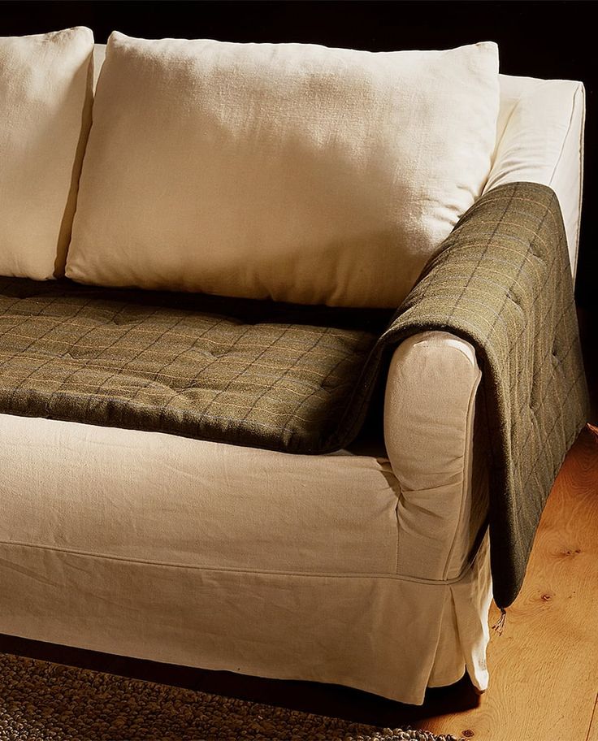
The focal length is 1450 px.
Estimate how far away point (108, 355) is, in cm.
230.9
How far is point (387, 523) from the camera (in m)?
2.02
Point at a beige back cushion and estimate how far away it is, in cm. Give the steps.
Pixel: (281, 166)
Opposite edges: (80, 188), (492, 146)
Size in the image = sqrt((492 - 80)^2 + (188 - 146)^2) = 414 px
Real size: about 70.0 cm
Distance = focal length * real size / size in the image = 1450 * 70.0 / 414 = 245.2 cm
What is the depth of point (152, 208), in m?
2.48
